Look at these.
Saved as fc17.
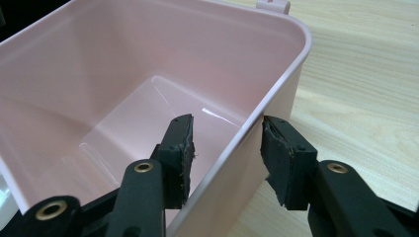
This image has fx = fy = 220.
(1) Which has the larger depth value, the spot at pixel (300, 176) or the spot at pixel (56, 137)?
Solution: spot at pixel (56, 137)
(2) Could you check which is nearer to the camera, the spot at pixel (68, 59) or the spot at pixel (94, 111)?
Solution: spot at pixel (68, 59)
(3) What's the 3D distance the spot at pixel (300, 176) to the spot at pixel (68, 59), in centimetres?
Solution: 24
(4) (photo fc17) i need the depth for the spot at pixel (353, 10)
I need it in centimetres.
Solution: 31
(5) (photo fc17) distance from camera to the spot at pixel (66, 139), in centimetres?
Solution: 24
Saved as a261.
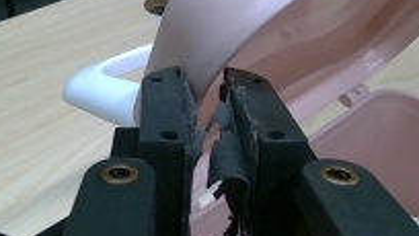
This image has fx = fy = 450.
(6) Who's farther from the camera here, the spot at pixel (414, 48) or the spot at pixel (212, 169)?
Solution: spot at pixel (414, 48)
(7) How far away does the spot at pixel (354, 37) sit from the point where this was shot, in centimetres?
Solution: 29
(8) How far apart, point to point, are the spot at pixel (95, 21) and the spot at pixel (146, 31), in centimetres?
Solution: 7
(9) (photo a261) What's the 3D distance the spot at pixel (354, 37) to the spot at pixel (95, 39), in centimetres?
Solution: 32
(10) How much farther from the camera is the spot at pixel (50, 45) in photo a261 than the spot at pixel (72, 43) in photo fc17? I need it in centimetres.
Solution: 29
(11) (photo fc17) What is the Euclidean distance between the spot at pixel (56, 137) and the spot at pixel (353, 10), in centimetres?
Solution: 43
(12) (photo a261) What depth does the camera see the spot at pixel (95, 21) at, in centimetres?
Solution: 54
